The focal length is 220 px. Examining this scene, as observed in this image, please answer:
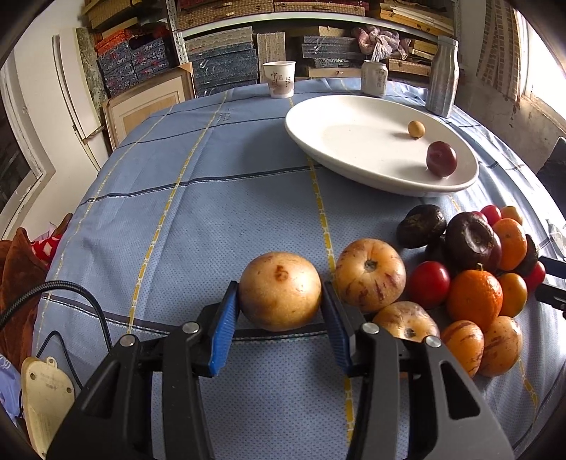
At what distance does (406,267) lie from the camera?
0.472ft

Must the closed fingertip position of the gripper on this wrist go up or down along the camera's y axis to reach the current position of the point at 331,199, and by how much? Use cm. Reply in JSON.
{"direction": "up", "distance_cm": 6.6}

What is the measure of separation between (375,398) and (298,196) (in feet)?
0.585

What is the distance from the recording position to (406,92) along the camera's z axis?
456mm

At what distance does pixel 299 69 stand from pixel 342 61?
0.284 meters

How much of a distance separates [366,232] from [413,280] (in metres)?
0.061

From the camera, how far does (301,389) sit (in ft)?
0.334

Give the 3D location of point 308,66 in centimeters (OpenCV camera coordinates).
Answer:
(16.9, -99.2, 100.7)

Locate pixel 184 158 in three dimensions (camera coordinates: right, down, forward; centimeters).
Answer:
(-13.4, -10.5, 27.4)

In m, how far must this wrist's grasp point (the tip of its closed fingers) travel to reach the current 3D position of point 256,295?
0.031

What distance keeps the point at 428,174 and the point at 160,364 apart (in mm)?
280

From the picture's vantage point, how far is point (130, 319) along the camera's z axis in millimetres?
134

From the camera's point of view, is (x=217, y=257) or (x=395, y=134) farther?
(x=395, y=134)

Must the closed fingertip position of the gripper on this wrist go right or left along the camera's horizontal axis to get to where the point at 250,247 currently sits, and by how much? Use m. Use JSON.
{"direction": "left", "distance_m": 0.023}

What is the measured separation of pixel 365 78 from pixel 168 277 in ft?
1.787

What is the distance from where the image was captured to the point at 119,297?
0.145 metres

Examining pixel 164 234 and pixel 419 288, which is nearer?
pixel 419 288

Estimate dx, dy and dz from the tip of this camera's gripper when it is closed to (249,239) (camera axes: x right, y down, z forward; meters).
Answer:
(-0.024, -0.030, 0.045)

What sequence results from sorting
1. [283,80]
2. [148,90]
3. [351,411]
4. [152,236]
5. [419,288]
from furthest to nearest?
[148,90] > [283,80] > [152,236] > [419,288] > [351,411]

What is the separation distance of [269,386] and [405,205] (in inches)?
7.47

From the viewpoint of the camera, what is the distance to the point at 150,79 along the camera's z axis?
0.892 meters

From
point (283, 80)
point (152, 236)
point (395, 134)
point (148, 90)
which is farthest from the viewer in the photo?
point (148, 90)

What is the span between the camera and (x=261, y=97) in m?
0.430

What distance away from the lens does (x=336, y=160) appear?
17.1cm

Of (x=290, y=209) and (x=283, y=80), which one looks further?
(x=283, y=80)

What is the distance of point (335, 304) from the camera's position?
0.096m

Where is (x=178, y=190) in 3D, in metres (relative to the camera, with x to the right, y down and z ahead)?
(-0.116, -0.049, 0.227)
